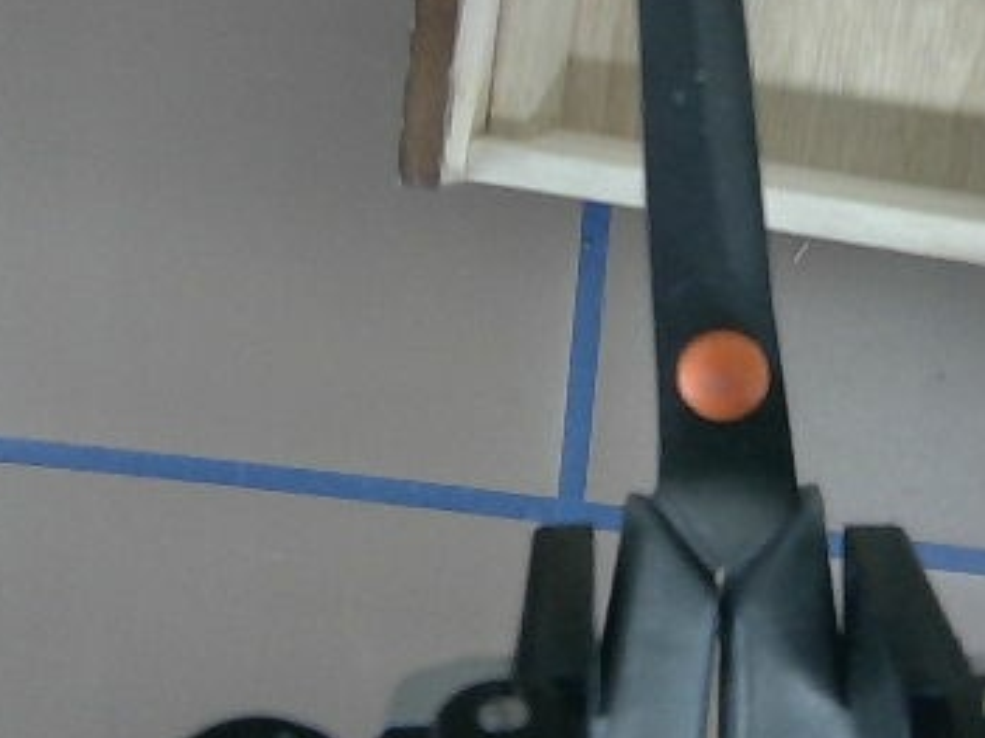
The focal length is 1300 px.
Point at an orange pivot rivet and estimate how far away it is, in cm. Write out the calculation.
Position in the image: (725, 369)
Edges: (677, 376), (770, 376)
Apparent size = 770 − 677 = 93 px
Physical size ≈ 1.1 cm
Distance = focal length × physical size ÷ apparent size = 1300 × 1.1 ÷ 93 = 15.4 cm
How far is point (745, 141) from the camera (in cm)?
15.1
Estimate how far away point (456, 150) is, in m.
0.285
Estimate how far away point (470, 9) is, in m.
0.279
